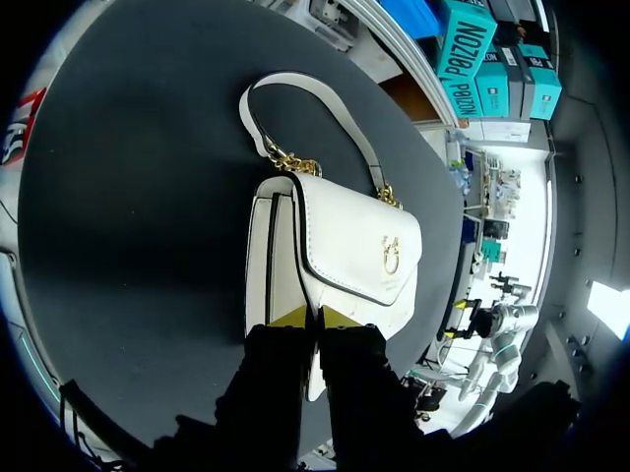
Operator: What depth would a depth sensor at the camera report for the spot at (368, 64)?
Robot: Roughly 0.830m.
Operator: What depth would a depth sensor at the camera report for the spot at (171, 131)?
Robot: Roughly 0.096m.
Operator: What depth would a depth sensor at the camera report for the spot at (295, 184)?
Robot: Roughly 0.105m.
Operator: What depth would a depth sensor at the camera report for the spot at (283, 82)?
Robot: Roughly 0.138m.
